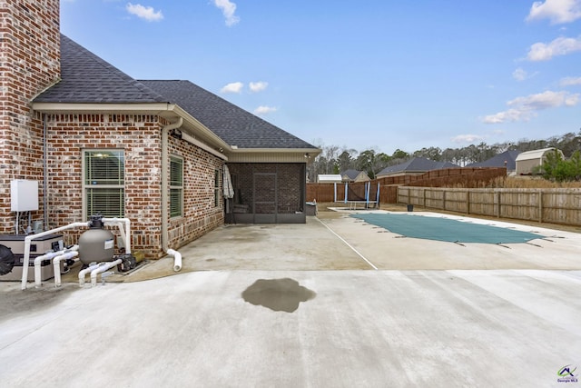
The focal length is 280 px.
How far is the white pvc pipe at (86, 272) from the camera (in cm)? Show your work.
Endpoints: (97, 263), (79, 285)
Actual size ≈ 43.0 cm
Size in the image = √((97 - 79)² + (285 - 263)²) = 28 px
Depth = focal length · actual size / size in the image = 280 · 43.0 / 28 = 430.0 cm
